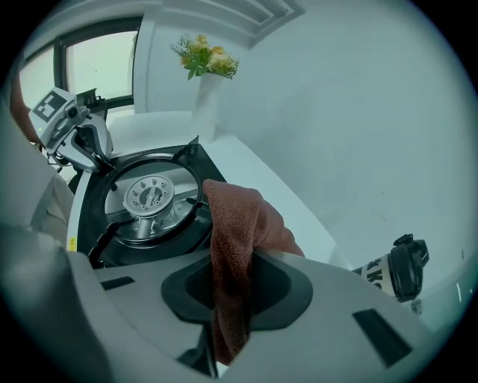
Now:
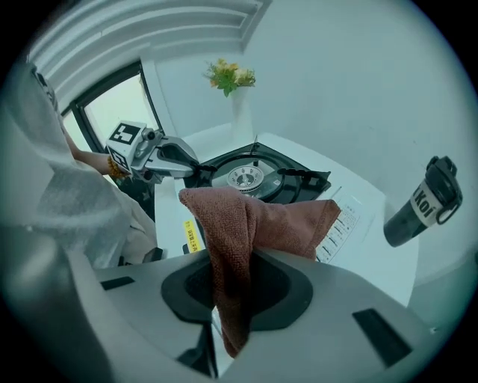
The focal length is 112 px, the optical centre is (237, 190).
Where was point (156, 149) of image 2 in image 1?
[74, 130]
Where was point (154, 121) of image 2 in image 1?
[130, 86]
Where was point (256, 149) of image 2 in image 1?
[186, 153]
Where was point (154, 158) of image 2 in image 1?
[67, 141]
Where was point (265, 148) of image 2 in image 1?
[201, 154]
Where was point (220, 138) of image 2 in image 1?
[181, 125]
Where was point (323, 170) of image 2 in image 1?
[274, 197]
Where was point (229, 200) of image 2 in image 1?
moved
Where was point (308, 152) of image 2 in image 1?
[266, 170]
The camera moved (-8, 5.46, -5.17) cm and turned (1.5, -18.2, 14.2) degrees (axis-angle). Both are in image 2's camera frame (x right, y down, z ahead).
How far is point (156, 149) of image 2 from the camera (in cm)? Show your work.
Same point in image 1: (74, 130)
Lens distortion: too large to triangulate
Depth by eye: about 20.2 cm
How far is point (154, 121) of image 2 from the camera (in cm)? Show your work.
Same point in image 1: (130, 86)
Lens distortion: too large to triangulate
Depth by eye: about 106.4 cm
